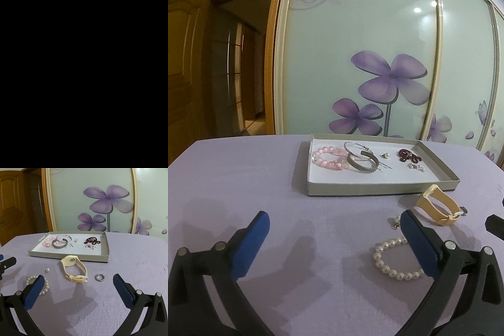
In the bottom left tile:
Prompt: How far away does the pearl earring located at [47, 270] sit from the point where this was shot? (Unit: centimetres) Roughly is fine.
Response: Approximately 22 cm

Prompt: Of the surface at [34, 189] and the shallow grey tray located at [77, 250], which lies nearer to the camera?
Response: The shallow grey tray located at [77, 250]

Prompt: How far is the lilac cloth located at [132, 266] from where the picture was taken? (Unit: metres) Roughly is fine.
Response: Approximately 0.22 m

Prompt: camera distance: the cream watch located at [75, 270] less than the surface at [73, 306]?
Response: No

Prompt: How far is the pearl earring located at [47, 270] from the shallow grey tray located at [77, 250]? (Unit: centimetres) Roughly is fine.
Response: Approximately 13 cm

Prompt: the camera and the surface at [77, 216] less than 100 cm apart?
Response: Yes

